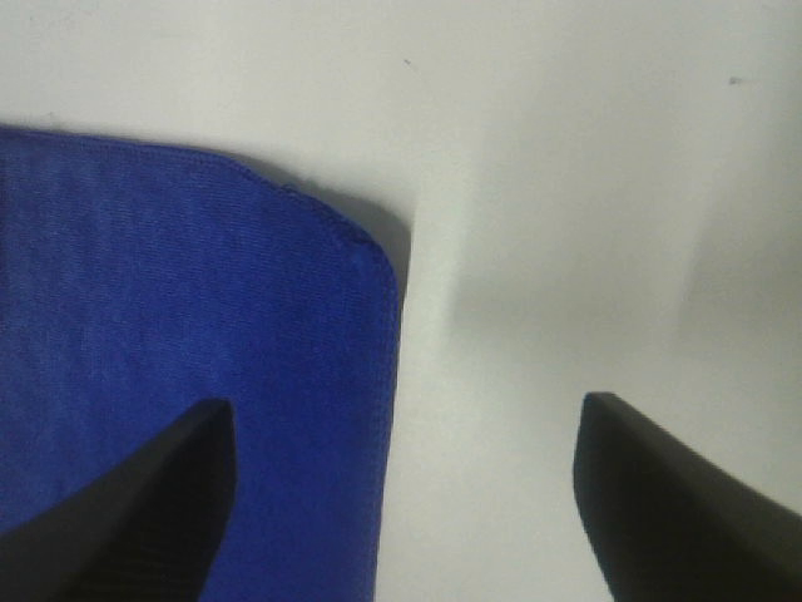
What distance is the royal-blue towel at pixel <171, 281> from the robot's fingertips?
4.6 in
